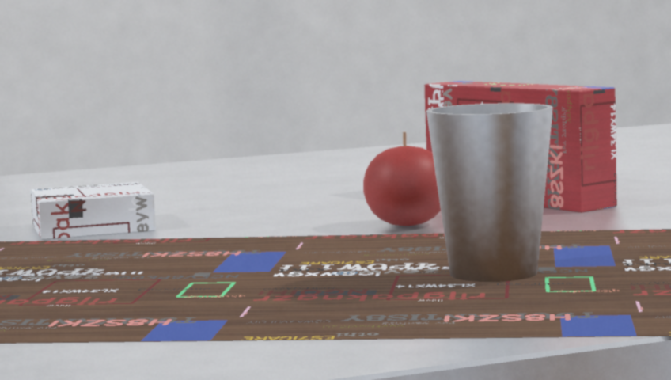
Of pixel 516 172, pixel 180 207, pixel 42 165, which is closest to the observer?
pixel 516 172

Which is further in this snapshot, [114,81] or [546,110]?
[114,81]

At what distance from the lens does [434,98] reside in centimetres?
127.1

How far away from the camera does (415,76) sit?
3531mm

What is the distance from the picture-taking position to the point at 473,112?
95.3cm

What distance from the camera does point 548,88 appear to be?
117.9 cm

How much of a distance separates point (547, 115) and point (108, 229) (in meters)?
0.374

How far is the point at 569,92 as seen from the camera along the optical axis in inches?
45.29

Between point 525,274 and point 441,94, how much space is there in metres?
0.373

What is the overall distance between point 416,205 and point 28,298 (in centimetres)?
30.2

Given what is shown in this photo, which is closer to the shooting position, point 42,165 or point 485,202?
point 485,202

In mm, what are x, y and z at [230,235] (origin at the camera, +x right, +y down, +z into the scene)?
(-73, 32, 1114)

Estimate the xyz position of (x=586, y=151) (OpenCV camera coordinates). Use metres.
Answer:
(0.181, -0.028, 1.152)

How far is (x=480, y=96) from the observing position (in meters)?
1.227

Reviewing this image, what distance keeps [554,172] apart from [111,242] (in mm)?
327

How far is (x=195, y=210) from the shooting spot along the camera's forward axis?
4.072 feet

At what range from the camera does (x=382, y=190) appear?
3.613 ft
